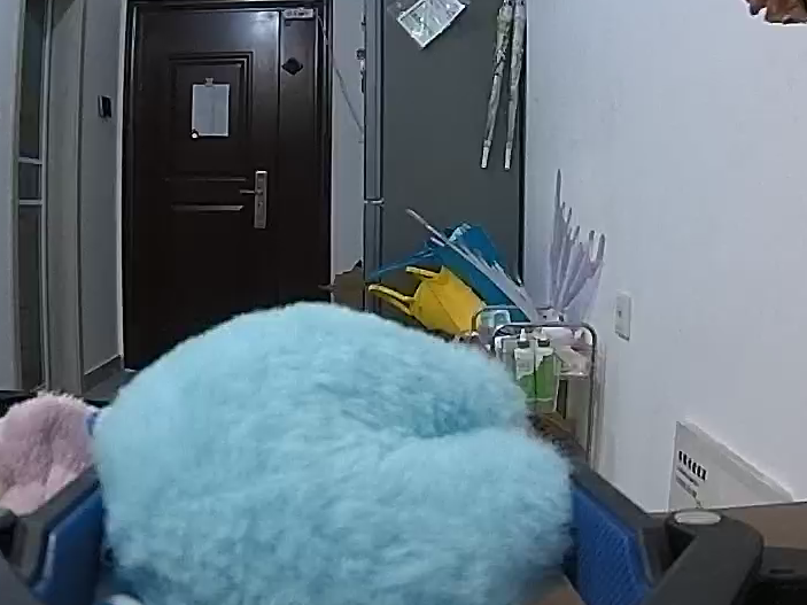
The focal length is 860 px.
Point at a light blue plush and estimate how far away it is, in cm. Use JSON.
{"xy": [338, 503], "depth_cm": 11.0}
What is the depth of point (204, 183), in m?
4.607
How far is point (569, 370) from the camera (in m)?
1.860
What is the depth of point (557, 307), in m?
2.327
